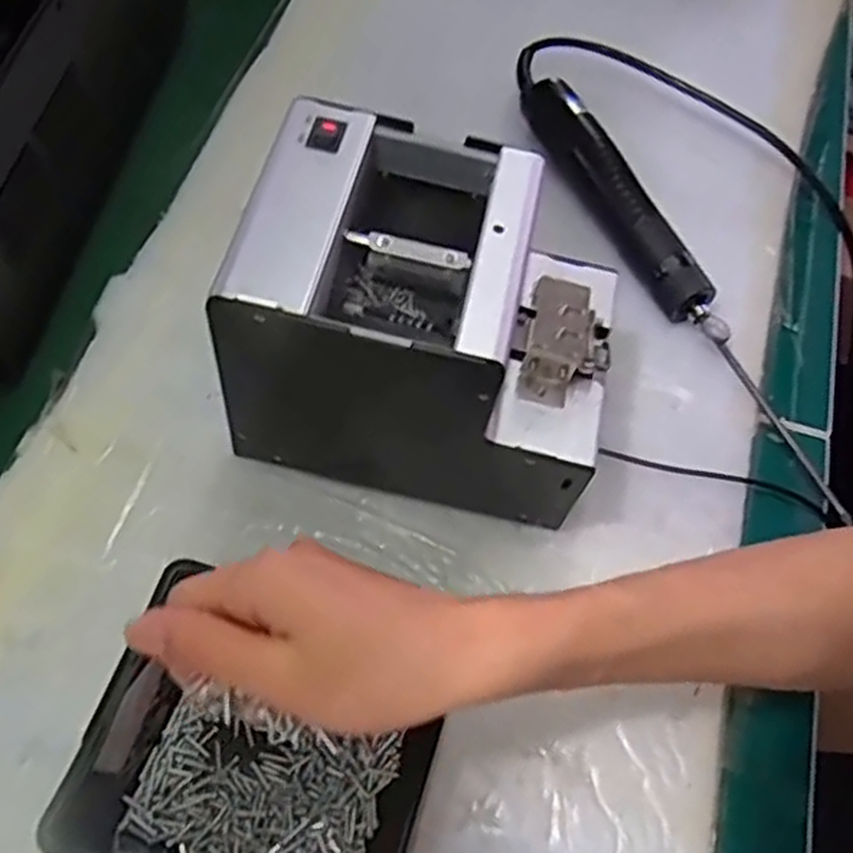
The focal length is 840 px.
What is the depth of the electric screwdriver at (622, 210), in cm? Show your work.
Opposite edges: (532, 82), (721, 341)
Actual size across the line of sight: about 21.1 cm
Size in the image = sqrt((721 - 532)^2 + (341 - 82)^2) = 321 px
Depth = focal length * actual size / size in the image = 840 * 21.1 / 321 = 55.2 cm
